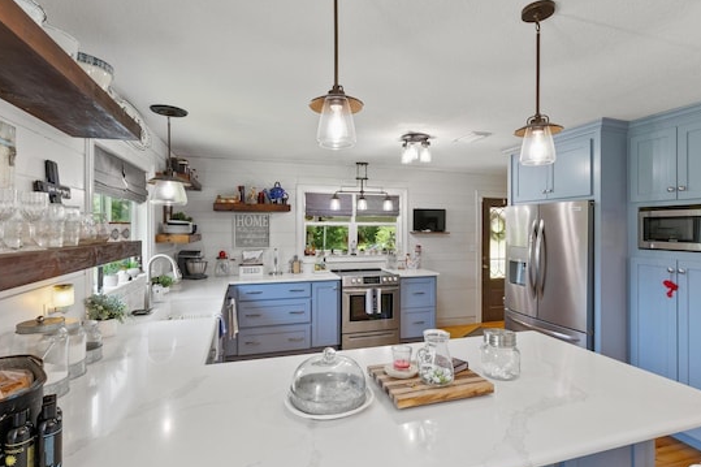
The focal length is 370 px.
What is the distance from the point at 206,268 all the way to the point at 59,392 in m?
3.16

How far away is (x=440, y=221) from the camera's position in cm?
518

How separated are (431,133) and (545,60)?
144 cm

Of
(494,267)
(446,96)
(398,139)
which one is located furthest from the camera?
(494,267)

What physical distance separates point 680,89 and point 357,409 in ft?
8.42

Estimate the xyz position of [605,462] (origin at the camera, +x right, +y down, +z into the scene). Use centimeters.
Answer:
(81, 73, 119)

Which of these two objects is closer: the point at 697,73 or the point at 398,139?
the point at 697,73

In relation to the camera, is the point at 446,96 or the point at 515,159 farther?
the point at 515,159

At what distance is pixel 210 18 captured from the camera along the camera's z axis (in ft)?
4.72

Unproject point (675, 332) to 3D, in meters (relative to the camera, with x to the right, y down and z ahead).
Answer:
(2.25, 0.68, 2.54)

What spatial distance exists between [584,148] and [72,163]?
11.0 ft

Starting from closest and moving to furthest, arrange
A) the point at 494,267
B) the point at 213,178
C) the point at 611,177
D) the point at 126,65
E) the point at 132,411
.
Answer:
1. the point at 132,411
2. the point at 126,65
3. the point at 611,177
4. the point at 213,178
5. the point at 494,267

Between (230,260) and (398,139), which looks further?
(230,260)

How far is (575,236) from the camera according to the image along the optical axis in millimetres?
2834

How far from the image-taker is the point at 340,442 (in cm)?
100

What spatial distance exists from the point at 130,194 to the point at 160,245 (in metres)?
1.07

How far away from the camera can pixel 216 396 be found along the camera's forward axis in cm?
127

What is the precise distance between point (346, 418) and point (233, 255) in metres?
3.69

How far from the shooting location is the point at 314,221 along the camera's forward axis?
4.85 m

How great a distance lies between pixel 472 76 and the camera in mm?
1972

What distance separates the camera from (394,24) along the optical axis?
1.46 meters

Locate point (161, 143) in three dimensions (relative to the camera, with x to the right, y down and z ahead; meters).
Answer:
(-1.84, -0.88, 3.59)

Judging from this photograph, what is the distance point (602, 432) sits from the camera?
105 cm
